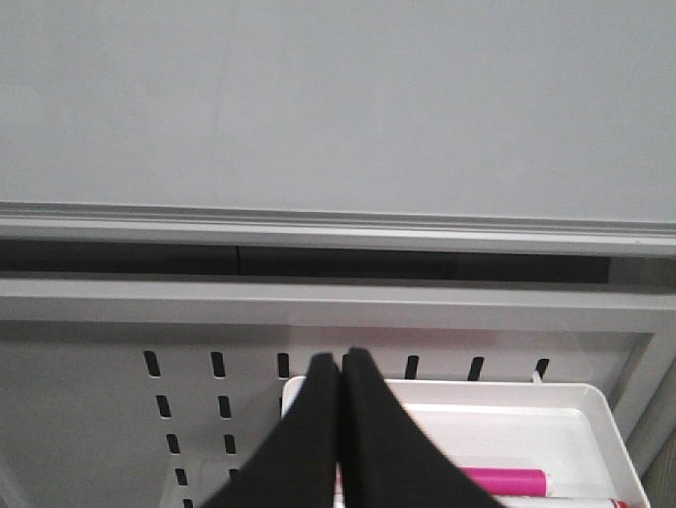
(1) Q: distance between the white tray near (559, 422) and the whiteboard near (340, 101)?
Solution: about 255mm
(2) Depth to the whiteboard near (340, 101), please.
Solution: about 236mm
(3) what is distance of the white tray near (559, 422) to the camera
Solution: about 353mm
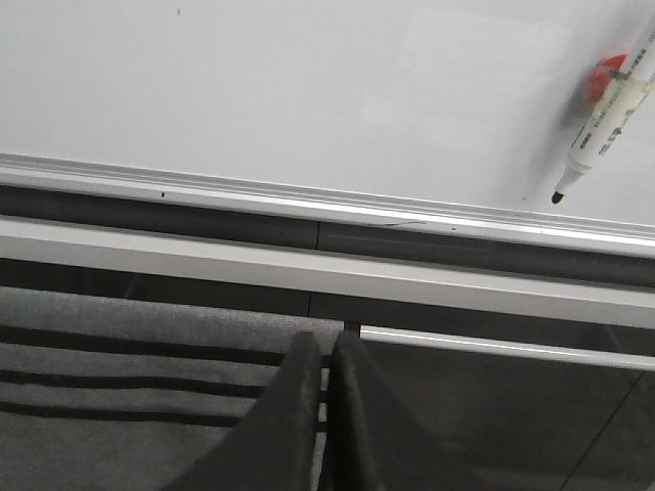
(4) Q: distance between point (375, 52) and point (339, 87)?
Solution: about 23mm
(5) Depth to the pen near (603, 113), please.
Solution: about 231mm
(6) what is distance of point (339, 87) to the camera
Solution: about 246mm
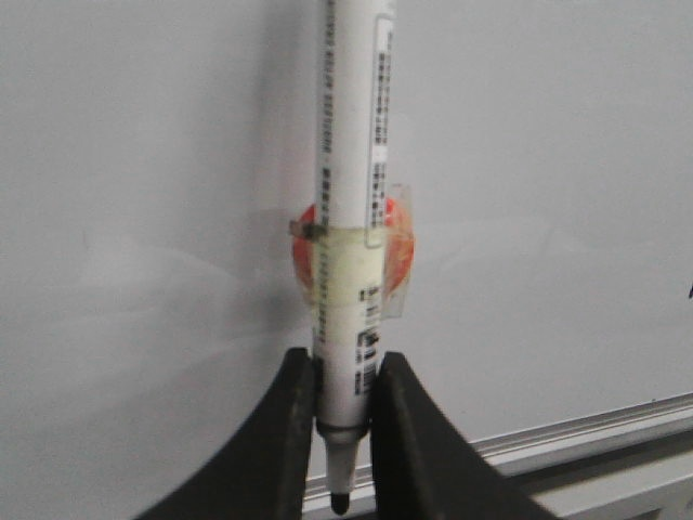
(7) Q: distance between the red disc near (403, 244) and the pen near (349, 161)?
Solution: about 29mm
(8) Depth to the pen near (349, 161), please.
Solution: about 100mm
(9) what is distance of point (509, 378) to the camera
Solution: about 203mm
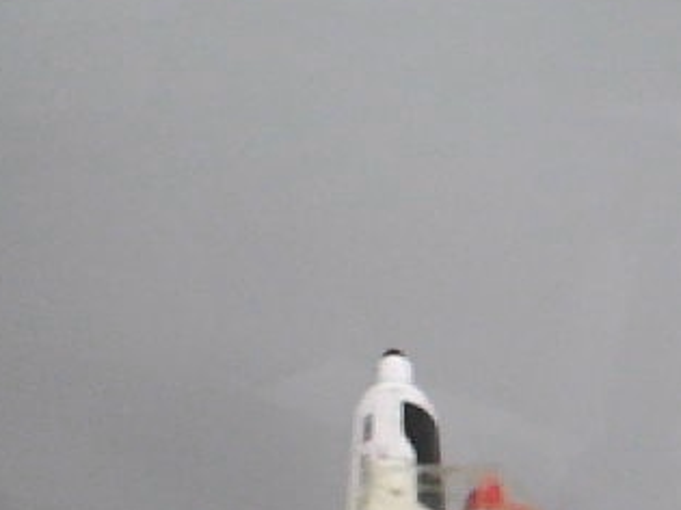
(10) Q: distance between point (113, 22) and point (344, 74)?
Solution: about 92mm
(11) Depth to point (221, 243), please.
Solution: about 338mm
(12) what is distance of point (513, 273) to the camera
Solution: about 276mm
